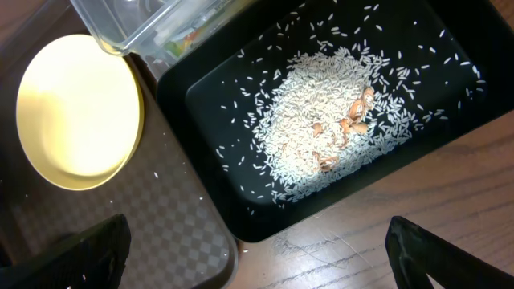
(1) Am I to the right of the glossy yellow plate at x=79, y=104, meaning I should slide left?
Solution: Yes
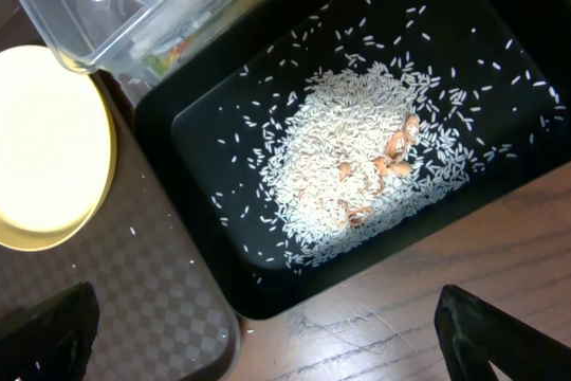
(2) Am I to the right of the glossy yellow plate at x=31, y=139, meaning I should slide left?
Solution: Yes
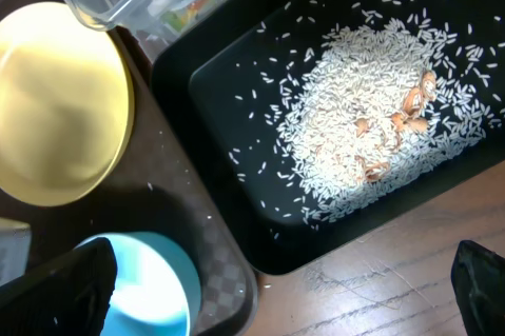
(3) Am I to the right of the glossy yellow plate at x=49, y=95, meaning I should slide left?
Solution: Yes
